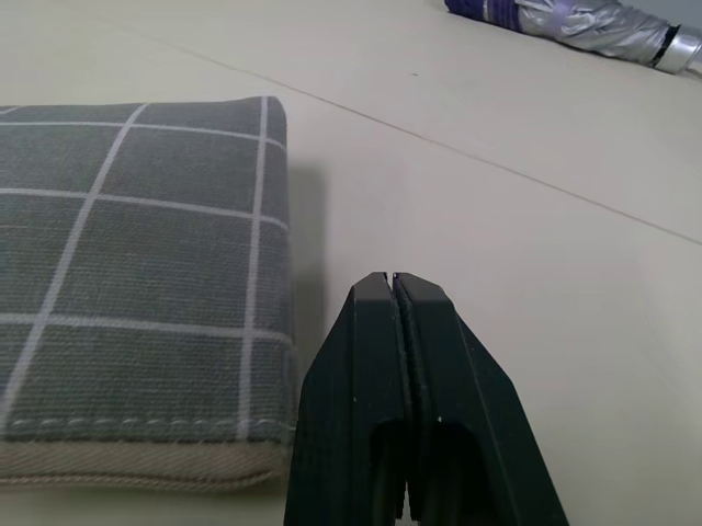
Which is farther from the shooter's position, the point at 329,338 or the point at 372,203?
the point at 372,203

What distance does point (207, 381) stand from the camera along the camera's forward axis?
85mm

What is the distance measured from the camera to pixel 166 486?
0.270ft

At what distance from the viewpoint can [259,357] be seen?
91mm

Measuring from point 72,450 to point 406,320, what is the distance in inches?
2.54

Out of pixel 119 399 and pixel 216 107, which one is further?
pixel 216 107

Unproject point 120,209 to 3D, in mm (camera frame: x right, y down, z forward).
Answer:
(-59, -14, 112)

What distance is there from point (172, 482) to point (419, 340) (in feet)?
0.181

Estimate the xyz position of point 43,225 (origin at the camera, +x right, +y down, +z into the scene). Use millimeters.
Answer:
(-74, -9, 105)

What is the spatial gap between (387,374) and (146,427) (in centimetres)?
4.8

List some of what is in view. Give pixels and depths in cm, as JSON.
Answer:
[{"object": "grid pouch", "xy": [144, 285], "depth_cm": 9.8}]

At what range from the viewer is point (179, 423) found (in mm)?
80

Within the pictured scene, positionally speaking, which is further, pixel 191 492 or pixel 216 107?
pixel 216 107

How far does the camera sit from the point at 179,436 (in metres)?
0.080

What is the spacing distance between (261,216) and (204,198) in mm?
17

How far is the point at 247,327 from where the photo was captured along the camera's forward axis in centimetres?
9.6

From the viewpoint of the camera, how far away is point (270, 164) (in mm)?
144

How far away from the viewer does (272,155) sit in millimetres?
148
